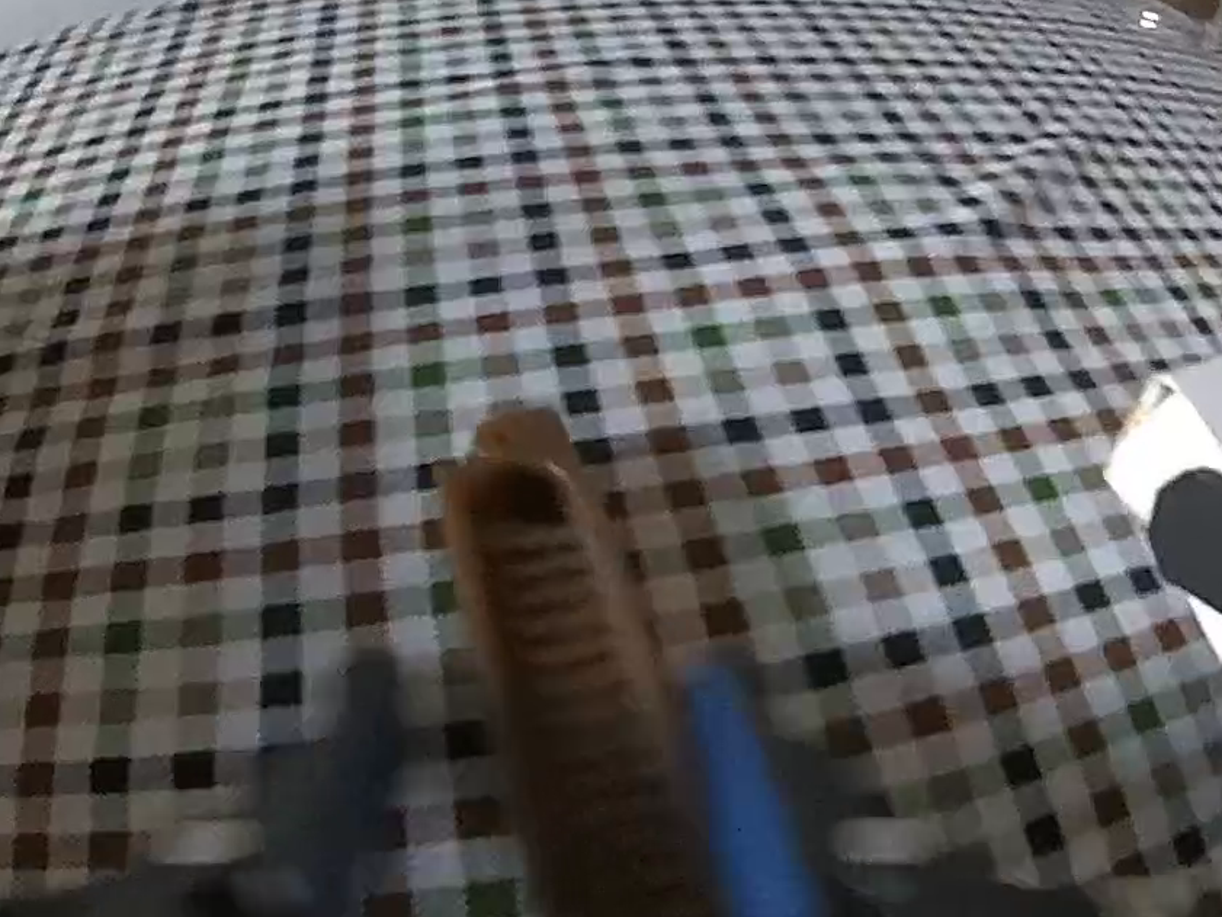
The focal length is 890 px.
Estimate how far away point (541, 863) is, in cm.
10.1
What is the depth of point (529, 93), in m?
0.230
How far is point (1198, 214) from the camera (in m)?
0.209
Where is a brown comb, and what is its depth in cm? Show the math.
Pixel: (589, 731)
Edges: (503, 757), (676, 713)
Size in pixels = sqrt((676 - 503)^2 + (757 - 713)^2) = 179 px
True size ≈ 2.3 cm
Depth = focal length * true size / size in pixels = 890 * 2.3 / 179 = 11.4 cm
